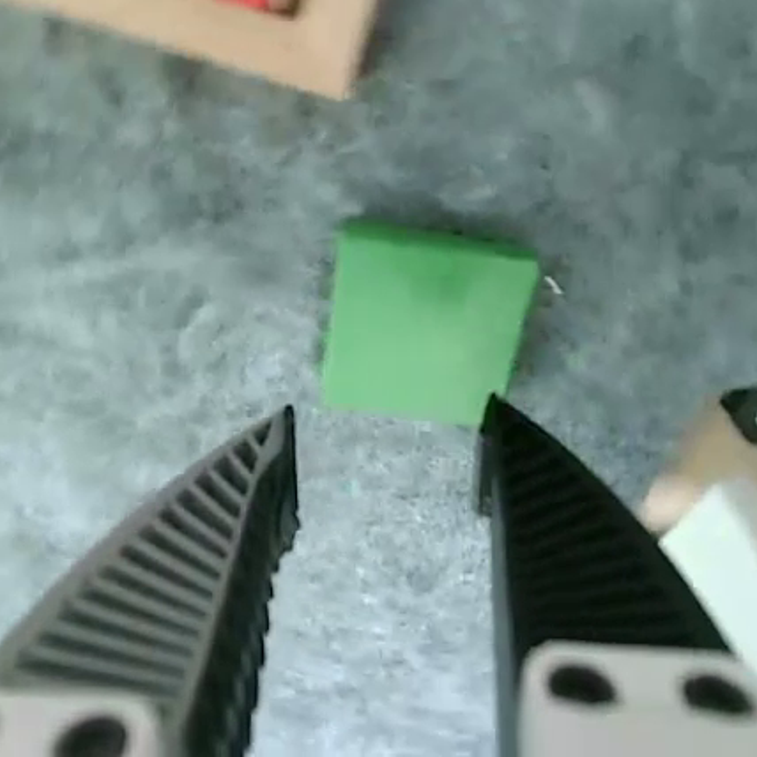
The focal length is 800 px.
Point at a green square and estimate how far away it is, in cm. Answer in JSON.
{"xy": [428, 321], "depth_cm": 14.9}
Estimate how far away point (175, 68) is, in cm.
13.7
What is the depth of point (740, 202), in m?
0.147
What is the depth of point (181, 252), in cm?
15.1
